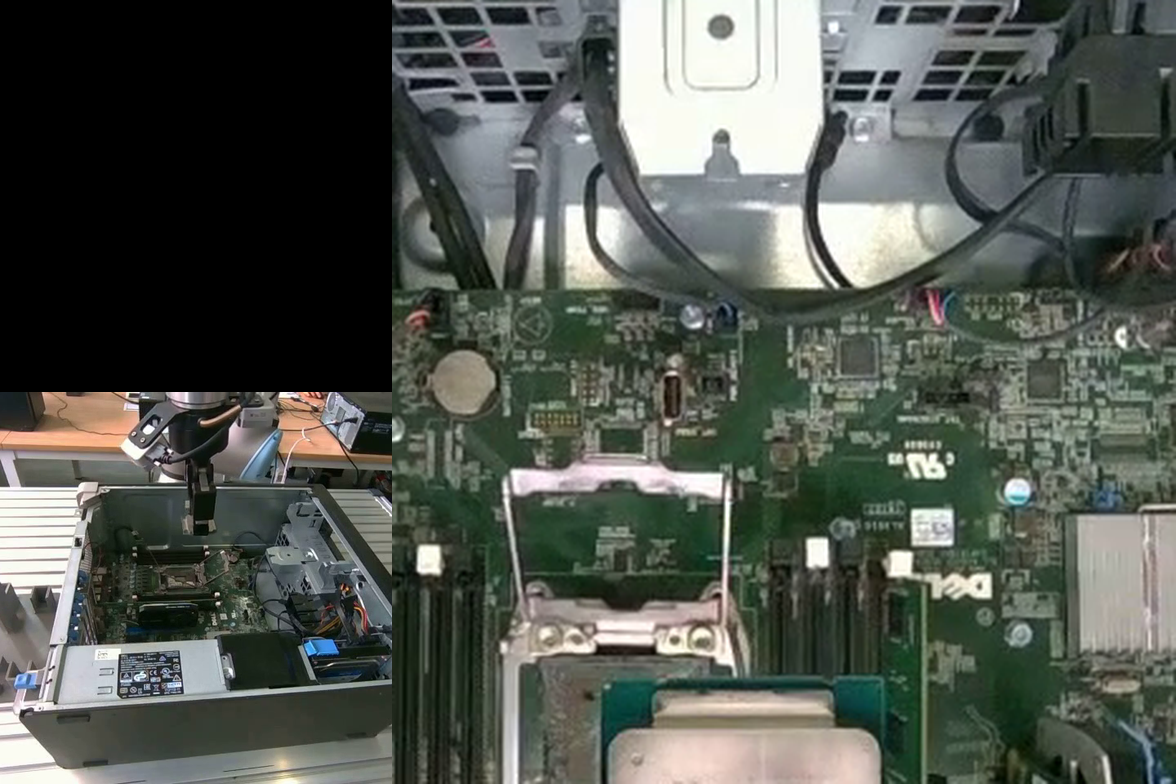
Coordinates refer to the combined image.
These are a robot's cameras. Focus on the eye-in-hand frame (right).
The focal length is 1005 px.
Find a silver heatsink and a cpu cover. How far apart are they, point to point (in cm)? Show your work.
Silver heatsink: at (1145, 585), depth ≈ 29.8 cm
Cpu cover: at (617, 478), depth ≈ 31.1 cm
Offset in the image plane ≈ 16.2 cm
Depth offset = 31.1 - 29.8 = 1.3 cm
Straight-line distance = sqrt(offset in the image plane^2 + depth offset^2) = sqrt(16.2^2 + 1.3^2) = 16.3 cm
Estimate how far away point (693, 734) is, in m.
0.156
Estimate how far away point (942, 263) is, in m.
0.302
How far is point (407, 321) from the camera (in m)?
0.294
